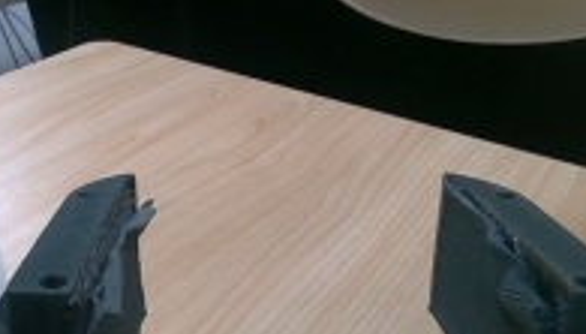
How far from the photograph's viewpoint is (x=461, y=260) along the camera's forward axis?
101mm

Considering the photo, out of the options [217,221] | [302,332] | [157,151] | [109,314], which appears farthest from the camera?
[157,151]

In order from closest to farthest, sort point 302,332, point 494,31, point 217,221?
point 494,31 < point 302,332 < point 217,221

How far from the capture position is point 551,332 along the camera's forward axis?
78mm

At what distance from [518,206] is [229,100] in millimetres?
437

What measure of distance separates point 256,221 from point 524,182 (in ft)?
0.582

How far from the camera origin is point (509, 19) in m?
0.186

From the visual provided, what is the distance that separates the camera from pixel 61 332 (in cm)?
7.0

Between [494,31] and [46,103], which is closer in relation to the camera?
[494,31]

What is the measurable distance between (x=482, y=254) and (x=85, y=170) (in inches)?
14.40

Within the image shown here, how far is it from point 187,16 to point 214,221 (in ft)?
3.227

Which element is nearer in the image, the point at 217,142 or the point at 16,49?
the point at 217,142

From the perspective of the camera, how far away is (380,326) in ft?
1.021

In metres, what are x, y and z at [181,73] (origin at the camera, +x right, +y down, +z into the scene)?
(-0.098, -0.081, 0.567)

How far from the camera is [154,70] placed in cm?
57.4

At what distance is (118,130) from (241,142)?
92mm

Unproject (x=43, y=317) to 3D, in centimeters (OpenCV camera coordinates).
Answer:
(-2.8, 1.7, 6.9)

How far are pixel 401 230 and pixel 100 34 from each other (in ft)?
4.018

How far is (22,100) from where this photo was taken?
514 mm

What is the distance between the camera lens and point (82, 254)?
7.8 cm

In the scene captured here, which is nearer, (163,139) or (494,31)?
(494,31)

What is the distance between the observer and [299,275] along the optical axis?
33.9cm

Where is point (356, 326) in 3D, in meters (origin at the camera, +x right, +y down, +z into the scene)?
(0.029, 0.075, 0.310)
